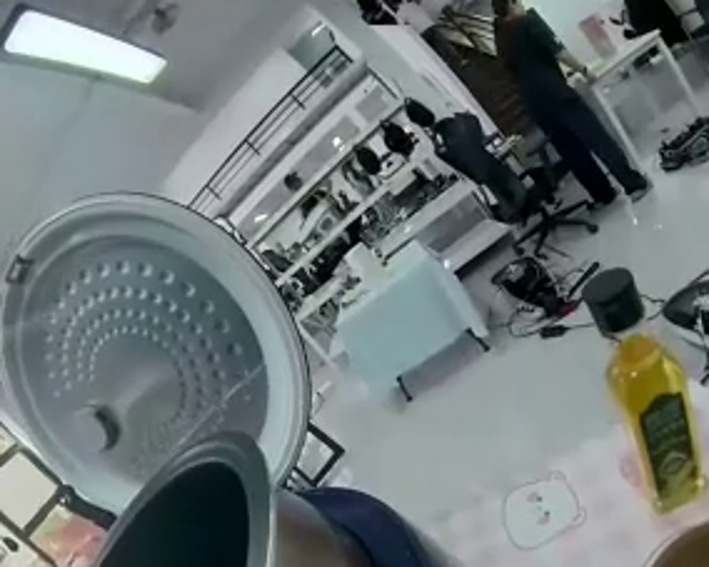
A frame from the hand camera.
[request] Range to the spot at pixel column 66, row 143, in meters? Tell me briefly.
[reply] Depth: 2.25 meters.
[request] What depth would a depth sensor at the camera report for the spot at pixel column 323, row 148, in meters? Tell me briefly.
[reply] Somewhere near 3.61 meters.
[request] From the camera's point of view, is the spot at pixel column 243, row 78 more than 9 meters away?
[reply] No.
[request] At what distance from the camera does the spot at pixel column 63, row 191 appear, in meters? Tell me briefly.
[reply] 2.61 meters.
[request] Checking: how far is the spot at pixel column 300, row 186 from my camera right now, in meters? Answer in a sentence.
[reply] It's 3.61 meters away.
[request] Depth of the spot at pixel column 53, row 116 from the viewer, in meters? Tell me briefly.
[reply] Estimated at 1.95 meters.
[request] Looking at this photo, what's the depth of the spot at pixel column 383, row 226, in meters? Tell me briefly.
[reply] Looks like 3.69 meters.
[request] distance between the spot at pixel column 63, row 191 and the spot at pixel column 53, row 116, in meters? Tell me briefly.
[reply] Looks like 0.88 meters.
